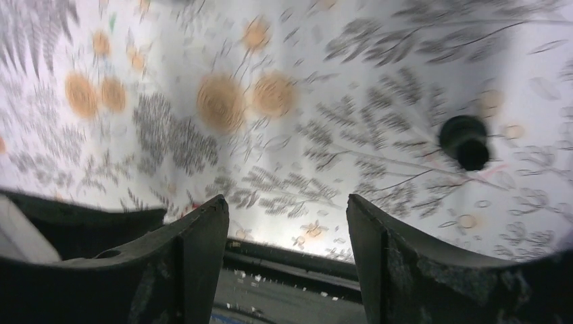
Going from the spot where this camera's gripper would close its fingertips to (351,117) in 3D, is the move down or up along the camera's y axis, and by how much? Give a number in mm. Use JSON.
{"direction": "up", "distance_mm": 47}

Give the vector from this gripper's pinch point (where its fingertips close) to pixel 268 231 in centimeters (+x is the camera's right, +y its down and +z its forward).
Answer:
(-1.5, 3.3, 7.6)

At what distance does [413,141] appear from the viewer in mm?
165

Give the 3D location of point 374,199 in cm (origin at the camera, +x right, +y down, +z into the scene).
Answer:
(5.4, 2.2, 18.5)

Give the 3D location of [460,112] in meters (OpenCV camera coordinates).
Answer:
(0.090, -0.028, 0.152)

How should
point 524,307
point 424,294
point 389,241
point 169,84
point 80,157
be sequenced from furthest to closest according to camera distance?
point 80,157
point 169,84
point 389,241
point 424,294
point 524,307

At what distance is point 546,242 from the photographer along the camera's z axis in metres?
0.16

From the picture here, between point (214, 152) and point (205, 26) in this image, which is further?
point (214, 152)

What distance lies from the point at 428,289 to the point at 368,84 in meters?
0.13

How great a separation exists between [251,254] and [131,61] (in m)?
0.18

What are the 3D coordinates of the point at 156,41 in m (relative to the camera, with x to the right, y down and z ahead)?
(-0.096, -0.090, 0.210)

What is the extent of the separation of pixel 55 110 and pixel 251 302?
10.25 inches

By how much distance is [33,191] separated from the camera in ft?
1.12

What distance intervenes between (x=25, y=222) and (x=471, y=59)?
0.783ft

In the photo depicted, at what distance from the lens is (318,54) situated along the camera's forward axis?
170mm

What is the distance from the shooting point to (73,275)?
4.3 cm

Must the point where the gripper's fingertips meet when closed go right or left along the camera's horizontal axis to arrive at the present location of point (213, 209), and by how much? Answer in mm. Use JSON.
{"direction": "left", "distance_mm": 30}

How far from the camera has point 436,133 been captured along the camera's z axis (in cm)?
15.9

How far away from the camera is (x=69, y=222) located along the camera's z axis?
173 mm

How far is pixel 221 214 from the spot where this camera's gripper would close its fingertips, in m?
0.03

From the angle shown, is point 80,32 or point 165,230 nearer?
point 165,230

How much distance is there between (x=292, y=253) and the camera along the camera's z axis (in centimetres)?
22.7

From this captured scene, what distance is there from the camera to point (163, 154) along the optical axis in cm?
24.2

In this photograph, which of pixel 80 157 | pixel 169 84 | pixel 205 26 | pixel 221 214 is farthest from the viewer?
pixel 80 157

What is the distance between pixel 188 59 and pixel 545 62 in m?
0.20

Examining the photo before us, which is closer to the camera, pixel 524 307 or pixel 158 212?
pixel 524 307

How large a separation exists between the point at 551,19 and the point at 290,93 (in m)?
0.13
